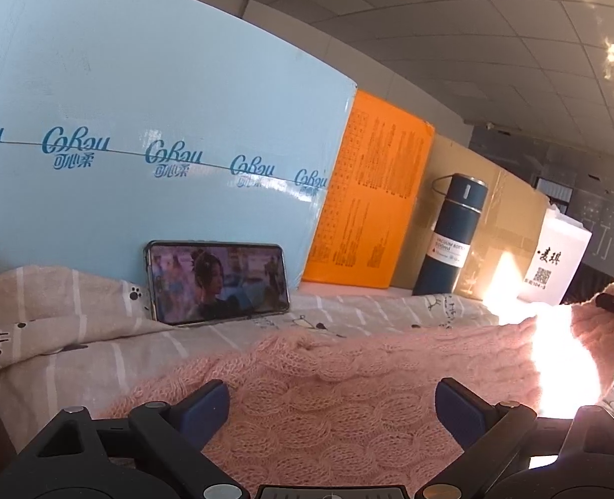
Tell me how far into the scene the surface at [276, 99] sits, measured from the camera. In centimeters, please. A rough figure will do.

The camera is 34 centimeters from the surface at [276, 99].

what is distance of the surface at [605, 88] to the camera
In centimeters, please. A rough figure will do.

About 235 centimeters from the camera.

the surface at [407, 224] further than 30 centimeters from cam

yes

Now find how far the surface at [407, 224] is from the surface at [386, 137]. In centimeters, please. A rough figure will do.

~14 centimeters

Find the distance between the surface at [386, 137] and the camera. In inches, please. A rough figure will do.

Somewhere near 20 inches.

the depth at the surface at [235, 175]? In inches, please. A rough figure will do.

13 inches from the camera.

